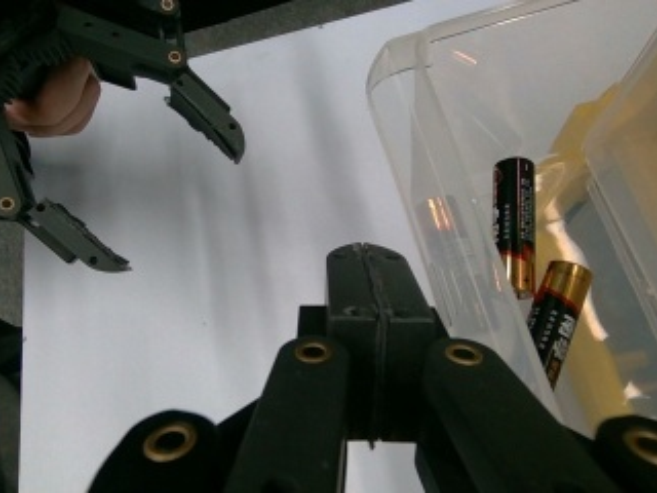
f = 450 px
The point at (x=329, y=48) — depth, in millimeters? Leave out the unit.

356

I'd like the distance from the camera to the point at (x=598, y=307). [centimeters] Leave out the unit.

23.4

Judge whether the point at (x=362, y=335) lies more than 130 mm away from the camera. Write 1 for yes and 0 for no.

0

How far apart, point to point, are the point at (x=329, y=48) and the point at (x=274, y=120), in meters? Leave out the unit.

0.078

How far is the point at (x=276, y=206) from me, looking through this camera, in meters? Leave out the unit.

0.313

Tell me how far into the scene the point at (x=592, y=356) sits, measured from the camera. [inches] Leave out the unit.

9.7

